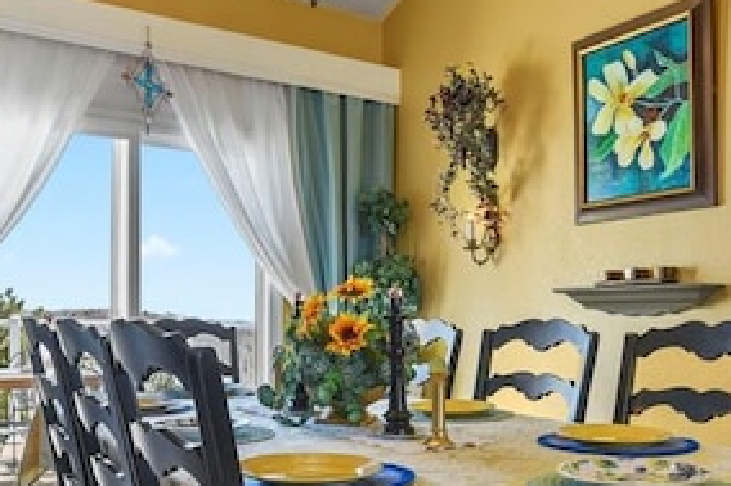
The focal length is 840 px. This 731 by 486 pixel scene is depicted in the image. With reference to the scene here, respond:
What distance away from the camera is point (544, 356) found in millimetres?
3645

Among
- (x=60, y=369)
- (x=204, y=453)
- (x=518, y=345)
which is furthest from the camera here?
(x=518, y=345)

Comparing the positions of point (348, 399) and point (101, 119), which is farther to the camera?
point (101, 119)

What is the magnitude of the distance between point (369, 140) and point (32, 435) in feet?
7.42

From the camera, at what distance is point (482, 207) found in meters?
3.98

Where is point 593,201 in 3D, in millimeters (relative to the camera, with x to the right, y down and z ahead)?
(935, -160, 3433)

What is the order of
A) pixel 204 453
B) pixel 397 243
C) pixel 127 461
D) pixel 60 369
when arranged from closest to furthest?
pixel 204 453, pixel 127 461, pixel 60 369, pixel 397 243

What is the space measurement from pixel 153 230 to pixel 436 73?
5.42 feet

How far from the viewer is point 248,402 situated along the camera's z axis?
2.59 m

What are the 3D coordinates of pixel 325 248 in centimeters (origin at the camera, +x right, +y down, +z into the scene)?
(-20, 4, 443)

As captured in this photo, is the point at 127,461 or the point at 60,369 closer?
the point at 127,461

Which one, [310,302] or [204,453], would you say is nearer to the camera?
[204,453]

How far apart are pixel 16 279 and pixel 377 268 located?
1.71 meters

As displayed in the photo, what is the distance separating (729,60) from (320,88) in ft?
6.92

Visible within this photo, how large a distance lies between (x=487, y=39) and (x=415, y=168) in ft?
2.60

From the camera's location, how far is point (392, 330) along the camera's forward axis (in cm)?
193

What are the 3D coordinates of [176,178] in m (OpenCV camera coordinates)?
(-0.92, -0.30, 4.21)

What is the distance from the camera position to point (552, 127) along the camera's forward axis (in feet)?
12.2

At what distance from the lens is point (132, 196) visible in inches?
159

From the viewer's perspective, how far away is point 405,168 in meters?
4.64

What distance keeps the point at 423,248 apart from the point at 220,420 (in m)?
3.40

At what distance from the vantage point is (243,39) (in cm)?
416

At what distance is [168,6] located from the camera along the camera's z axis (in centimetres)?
419
